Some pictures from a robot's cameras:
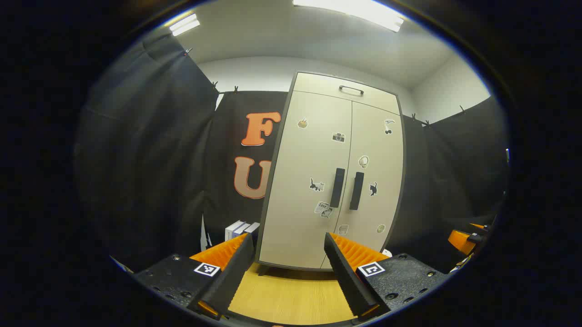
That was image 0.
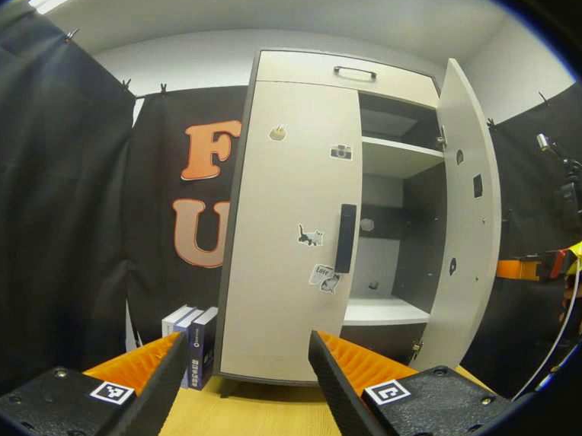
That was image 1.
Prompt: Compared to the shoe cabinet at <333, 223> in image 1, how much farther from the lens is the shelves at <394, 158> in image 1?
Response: Around 4 inches deeper.

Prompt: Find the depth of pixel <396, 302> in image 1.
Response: Depth: 26 inches.

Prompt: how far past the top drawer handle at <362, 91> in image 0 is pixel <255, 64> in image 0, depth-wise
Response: Pixel <255, 64> in image 0 is farther by 29 inches.

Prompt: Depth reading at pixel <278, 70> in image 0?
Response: It's roughly 49 inches from the lens.

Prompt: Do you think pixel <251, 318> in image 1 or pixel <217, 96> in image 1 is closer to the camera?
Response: Pretty sure it's pixel <251, 318> in image 1.

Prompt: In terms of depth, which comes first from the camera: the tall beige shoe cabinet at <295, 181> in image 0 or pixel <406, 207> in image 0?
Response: The tall beige shoe cabinet at <295, 181> in image 0, by the look of it.

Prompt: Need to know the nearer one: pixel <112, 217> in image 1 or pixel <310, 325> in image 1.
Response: Looks like pixel <310, 325> in image 1.

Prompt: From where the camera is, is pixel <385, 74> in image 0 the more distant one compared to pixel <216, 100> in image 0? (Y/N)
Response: Y

